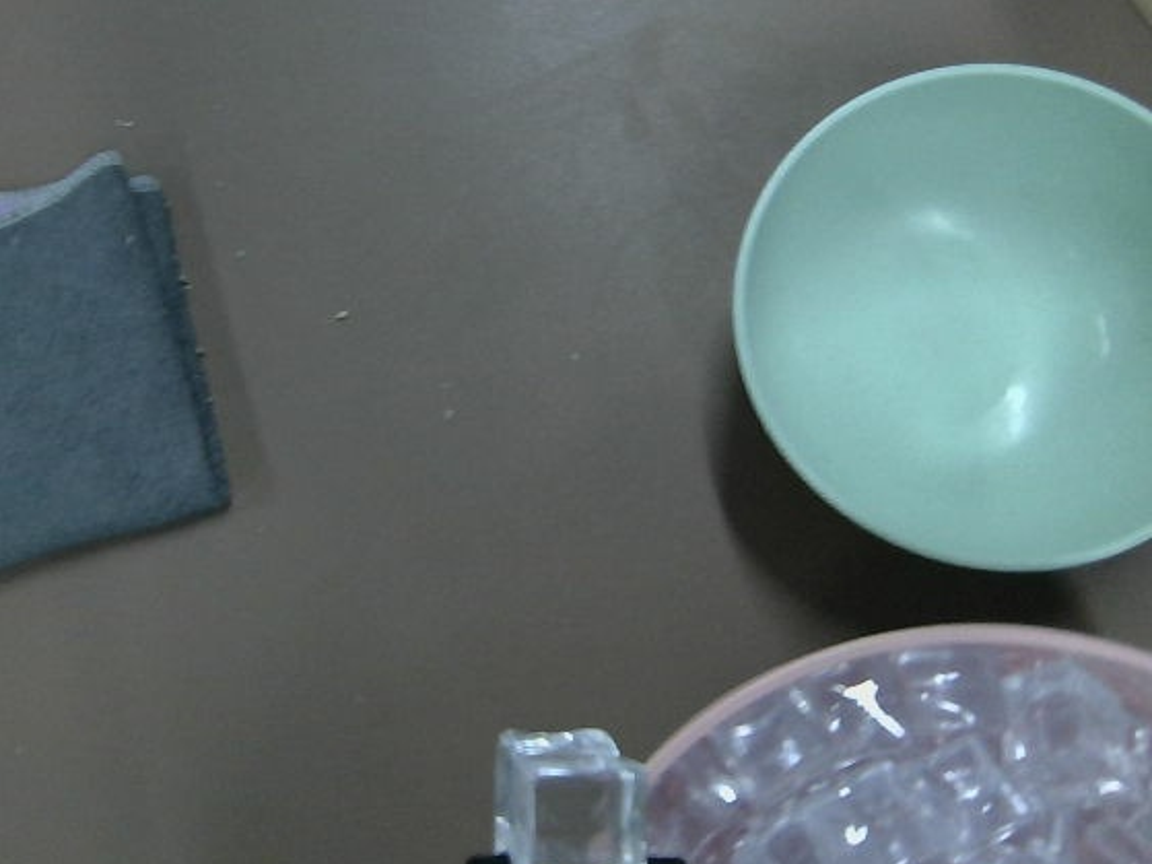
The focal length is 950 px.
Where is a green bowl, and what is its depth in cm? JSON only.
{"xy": [942, 275], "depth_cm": 30.1}
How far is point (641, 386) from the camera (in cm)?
31.1
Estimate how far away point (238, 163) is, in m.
0.335
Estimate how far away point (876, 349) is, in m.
0.300
